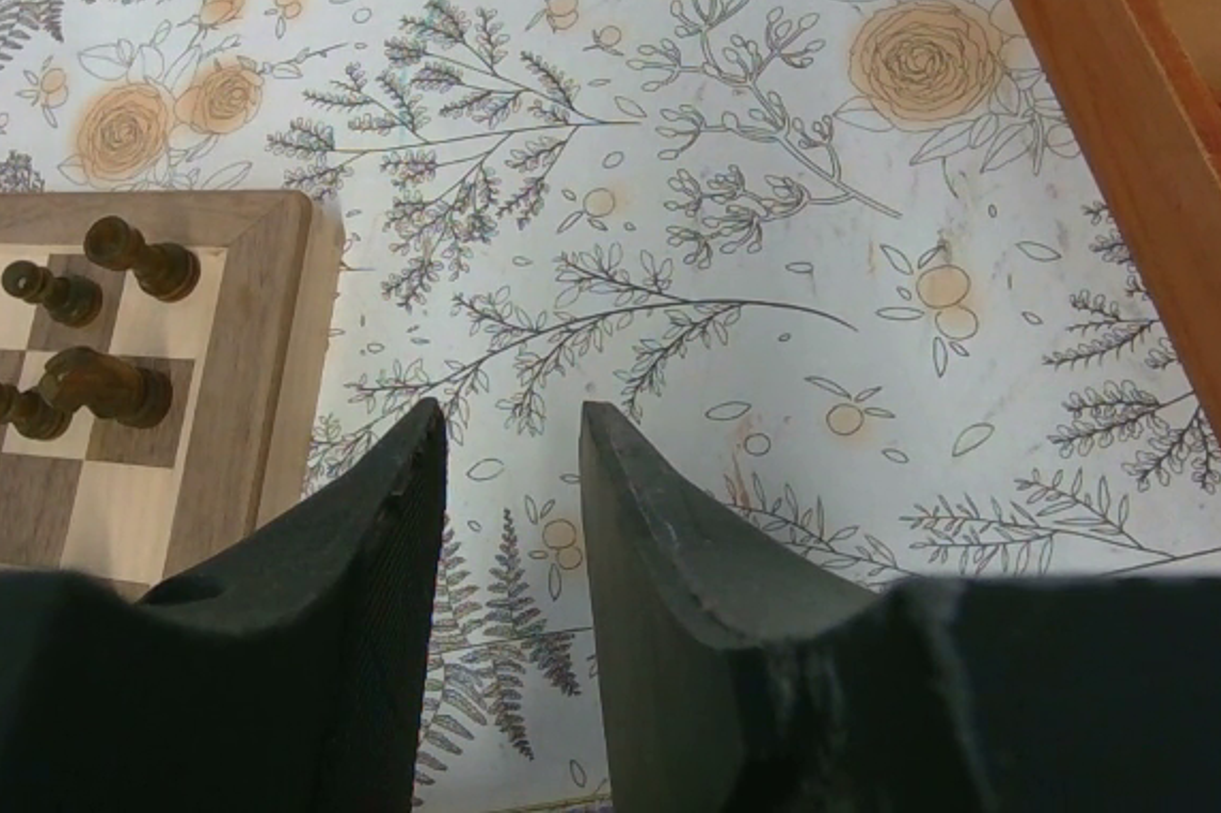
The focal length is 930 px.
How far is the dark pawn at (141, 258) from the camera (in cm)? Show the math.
Physical size ≈ 3.3 cm
Edge pixels: (88, 232), (195, 285)
Size in pixels = √((195 - 88)² + (285 - 232)²) = 119 px
Depth = focal length × physical size / size in pixels = 930 × 3.3 / 119 = 25.8 cm
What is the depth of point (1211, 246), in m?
0.187
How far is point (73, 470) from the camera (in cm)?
25.9
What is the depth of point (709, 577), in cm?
7.8
